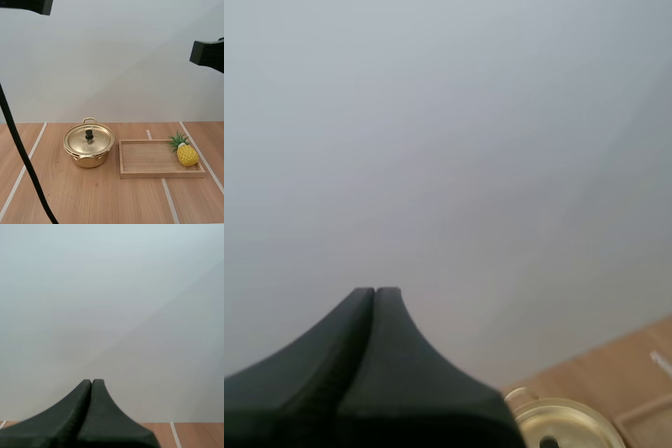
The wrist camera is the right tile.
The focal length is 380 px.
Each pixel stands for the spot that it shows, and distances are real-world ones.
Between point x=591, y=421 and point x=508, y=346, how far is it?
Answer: 180mm
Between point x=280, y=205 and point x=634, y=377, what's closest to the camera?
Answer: Point x=280, y=205
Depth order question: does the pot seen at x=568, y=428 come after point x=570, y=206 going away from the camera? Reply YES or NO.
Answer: NO
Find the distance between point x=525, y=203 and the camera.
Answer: 563mm
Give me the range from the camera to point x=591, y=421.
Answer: 498mm
